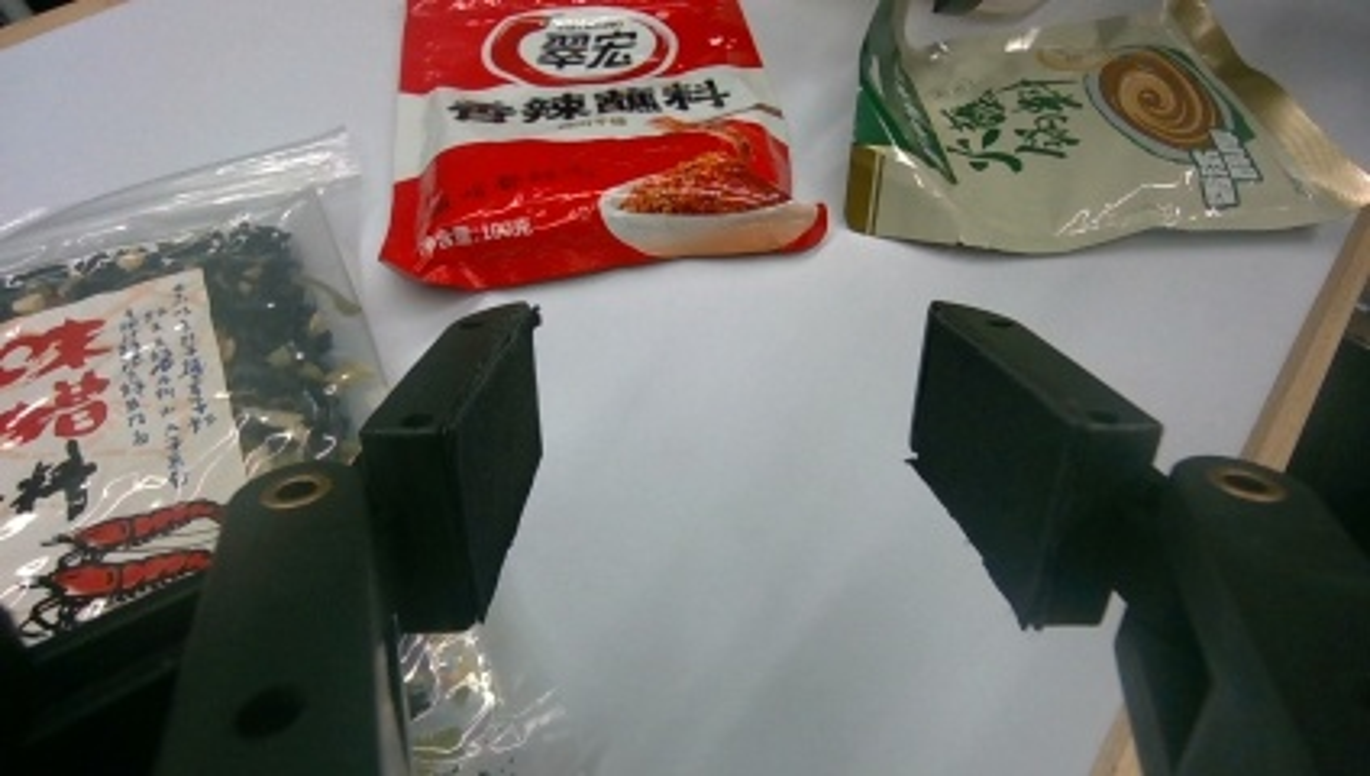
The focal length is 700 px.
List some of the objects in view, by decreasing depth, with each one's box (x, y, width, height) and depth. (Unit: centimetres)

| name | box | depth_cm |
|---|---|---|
| green food pouch | [847, 0, 523, 252] | 26.5 |
| red seasoning packet | [381, 0, 446, 291] | 25.4 |
| clear plastic food bag | [0, 133, 385, 510] | 19.6 |
| clear plastic food bag | [401, 627, 190, 149] | 14.6 |

